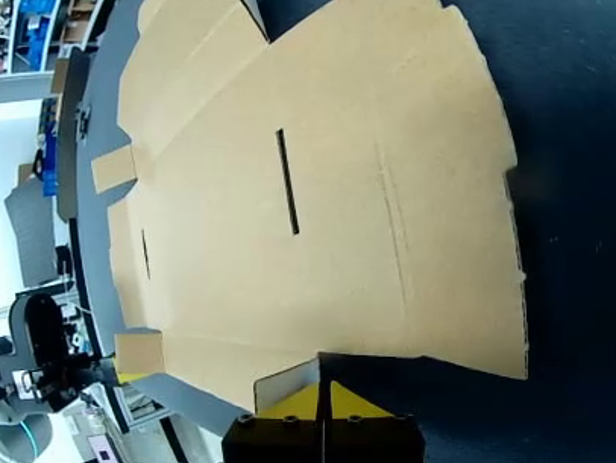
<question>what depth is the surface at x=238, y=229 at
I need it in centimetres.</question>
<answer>15.2 centimetres.</answer>
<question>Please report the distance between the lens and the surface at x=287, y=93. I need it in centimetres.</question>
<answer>12.4 centimetres.</answer>
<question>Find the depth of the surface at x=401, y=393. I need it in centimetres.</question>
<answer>9.7 centimetres.</answer>
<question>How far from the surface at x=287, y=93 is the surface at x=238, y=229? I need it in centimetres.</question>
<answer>6.8 centimetres.</answer>
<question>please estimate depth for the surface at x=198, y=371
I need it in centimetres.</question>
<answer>20.1 centimetres.</answer>
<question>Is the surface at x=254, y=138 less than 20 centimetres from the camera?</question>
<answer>Yes.</answer>
